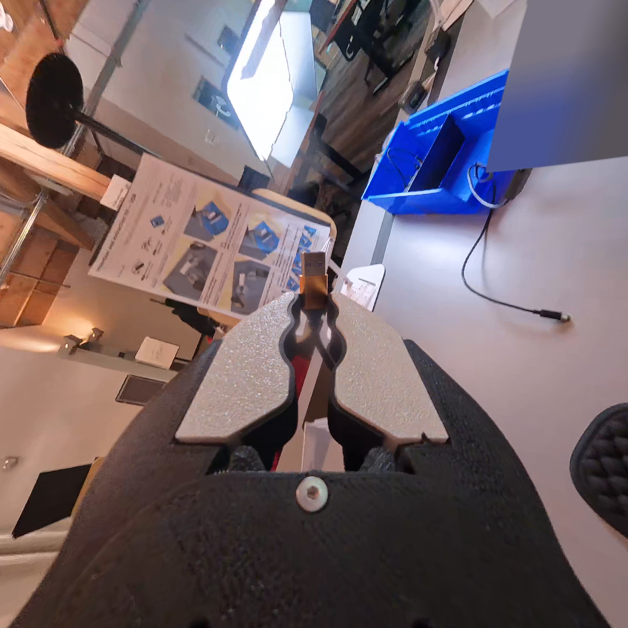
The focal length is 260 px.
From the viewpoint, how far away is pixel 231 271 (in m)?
0.58

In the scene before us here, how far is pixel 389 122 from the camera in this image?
2586 millimetres

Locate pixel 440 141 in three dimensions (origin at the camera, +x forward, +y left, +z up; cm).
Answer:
(58.0, -27.7, 38.0)

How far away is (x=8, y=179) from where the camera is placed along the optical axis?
2667 millimetres

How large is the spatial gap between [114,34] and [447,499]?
595.3cm

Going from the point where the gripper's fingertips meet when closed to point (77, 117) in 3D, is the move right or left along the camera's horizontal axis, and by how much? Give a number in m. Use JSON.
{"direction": "left", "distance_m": 1.154}

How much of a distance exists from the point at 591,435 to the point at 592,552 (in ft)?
0.37

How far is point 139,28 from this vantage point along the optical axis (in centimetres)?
384.7

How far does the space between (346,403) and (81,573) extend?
2.28 inches

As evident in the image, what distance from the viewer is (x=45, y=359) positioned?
11.804 feet

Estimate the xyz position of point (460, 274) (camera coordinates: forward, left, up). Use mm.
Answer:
(497, -276, 74)

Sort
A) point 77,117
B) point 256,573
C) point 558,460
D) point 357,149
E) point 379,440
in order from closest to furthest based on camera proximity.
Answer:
point 256,573
point 379,440
point 558,460
point 77,117
point 357,149

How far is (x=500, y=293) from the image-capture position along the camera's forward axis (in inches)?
16.72

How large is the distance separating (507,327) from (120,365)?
16.977 feet

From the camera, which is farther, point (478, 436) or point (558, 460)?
point (558, 460)

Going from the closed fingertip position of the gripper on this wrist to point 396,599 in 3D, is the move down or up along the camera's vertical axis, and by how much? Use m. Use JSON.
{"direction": "down", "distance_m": 0.051}

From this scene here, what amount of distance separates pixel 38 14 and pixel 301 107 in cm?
456.1

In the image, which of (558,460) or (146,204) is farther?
(146,204)

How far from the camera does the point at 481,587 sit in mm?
40

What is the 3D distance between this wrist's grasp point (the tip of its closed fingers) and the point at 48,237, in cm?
679.9

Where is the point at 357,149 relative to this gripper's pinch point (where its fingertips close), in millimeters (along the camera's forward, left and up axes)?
(2834, -498, 1845)

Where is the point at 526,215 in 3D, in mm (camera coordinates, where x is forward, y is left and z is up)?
(434, -350, 162)

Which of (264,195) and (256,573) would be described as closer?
(256,573)

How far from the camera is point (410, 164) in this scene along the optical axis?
0.72 m

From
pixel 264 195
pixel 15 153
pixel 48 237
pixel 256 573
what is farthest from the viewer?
pixel 48 237

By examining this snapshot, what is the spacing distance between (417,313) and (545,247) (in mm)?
224

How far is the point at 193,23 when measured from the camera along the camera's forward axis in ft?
13.74
